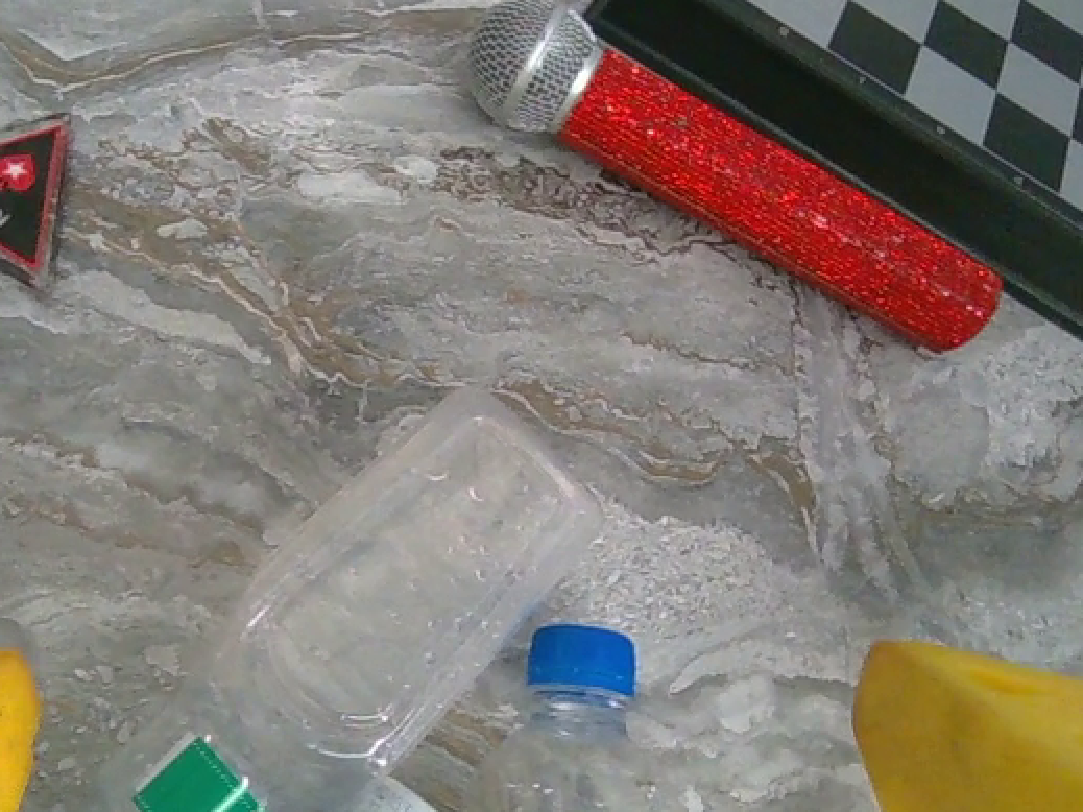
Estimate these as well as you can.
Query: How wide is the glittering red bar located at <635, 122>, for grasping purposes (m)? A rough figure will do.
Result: 0.04 m
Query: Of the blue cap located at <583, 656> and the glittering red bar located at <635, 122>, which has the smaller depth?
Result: the blue cap
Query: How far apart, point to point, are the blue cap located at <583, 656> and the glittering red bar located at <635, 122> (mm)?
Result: 197 mm
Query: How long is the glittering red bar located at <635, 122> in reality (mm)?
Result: 183 mm
